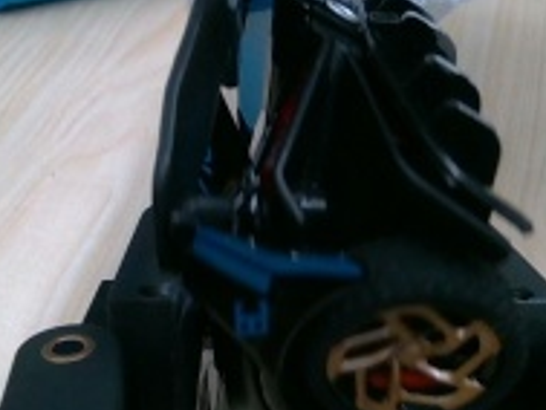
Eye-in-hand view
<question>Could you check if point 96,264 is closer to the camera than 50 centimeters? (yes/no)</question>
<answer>Yes.</answer>
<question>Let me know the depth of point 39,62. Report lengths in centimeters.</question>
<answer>Point 39,62 sits about 26.6 centimeters away.</answer>
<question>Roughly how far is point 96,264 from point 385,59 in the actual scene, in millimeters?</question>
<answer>Around 159 millimeters, point to point.</answer>
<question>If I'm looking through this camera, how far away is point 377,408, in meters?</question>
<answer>The depth is 0.073 meters.</answer>
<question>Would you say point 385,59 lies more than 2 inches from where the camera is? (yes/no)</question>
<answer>Yes.</answer>
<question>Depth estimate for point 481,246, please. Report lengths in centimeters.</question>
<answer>Estimated at 7.2 centimeters.</answer>
